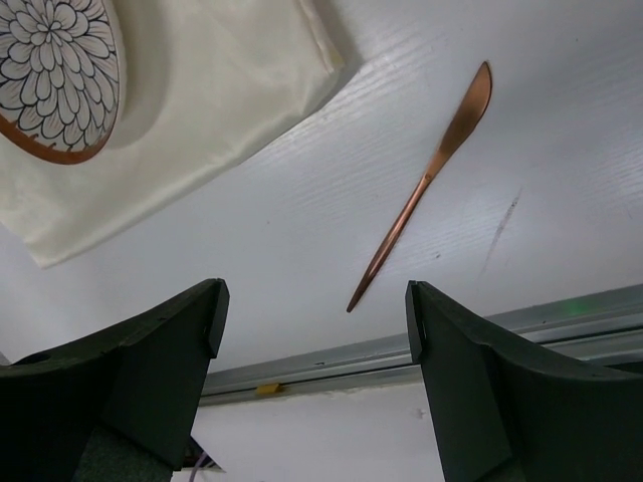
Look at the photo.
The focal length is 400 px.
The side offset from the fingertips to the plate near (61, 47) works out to 214 millimetres to the left.
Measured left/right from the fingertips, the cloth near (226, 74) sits 69 millimetres to the left.
